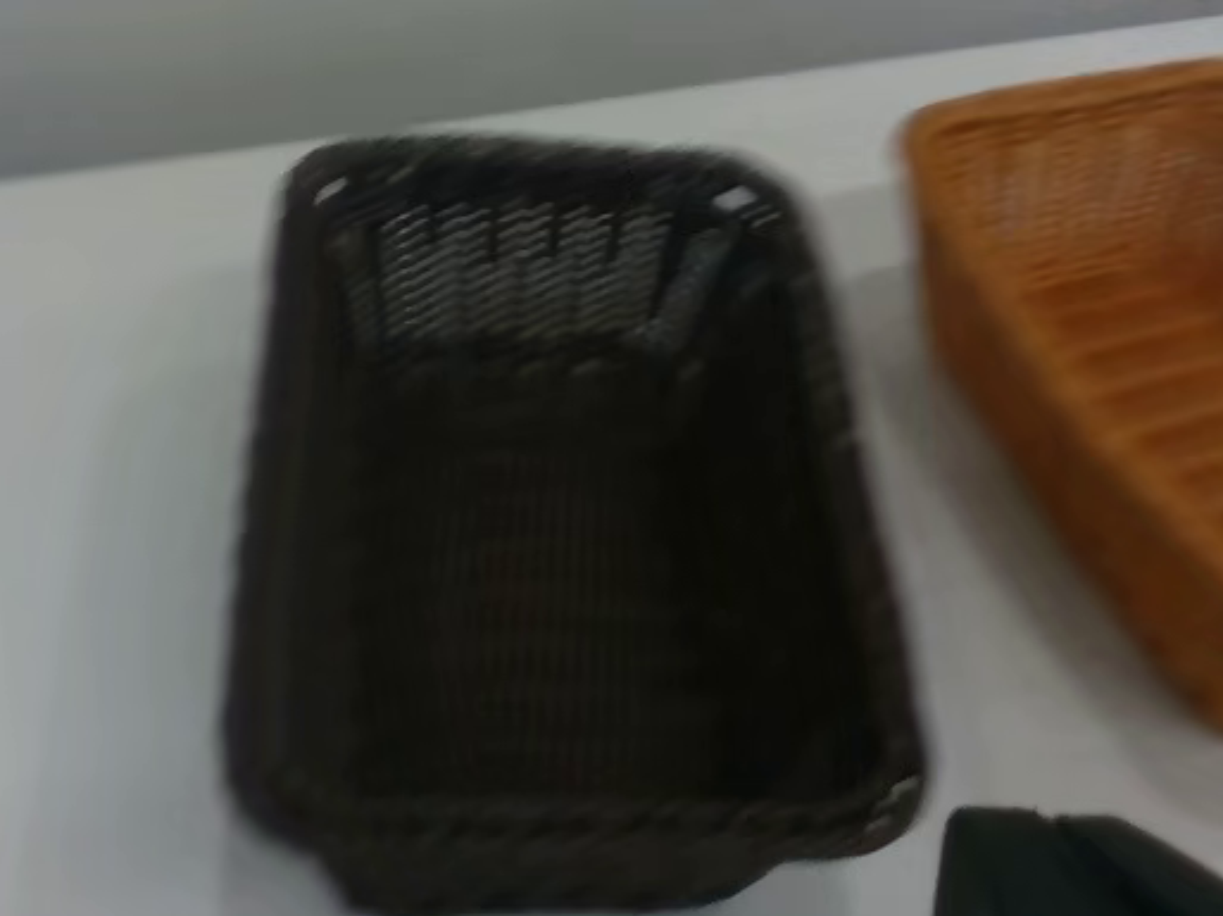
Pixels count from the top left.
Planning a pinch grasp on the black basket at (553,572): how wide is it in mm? 202 mm.
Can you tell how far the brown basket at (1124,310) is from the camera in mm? 678 mm.
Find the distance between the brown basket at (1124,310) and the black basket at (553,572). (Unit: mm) 315 mm.
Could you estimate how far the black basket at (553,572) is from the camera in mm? 562 mm.
